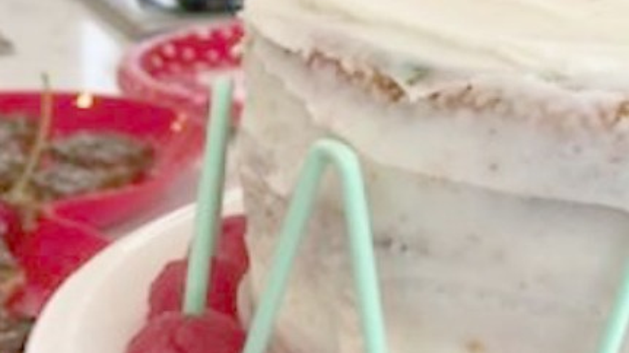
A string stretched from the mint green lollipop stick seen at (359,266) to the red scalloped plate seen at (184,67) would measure 53.5 centimetres.
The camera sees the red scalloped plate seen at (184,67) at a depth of 103.2 centimetres.
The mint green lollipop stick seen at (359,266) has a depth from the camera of 51.2 centimetres.
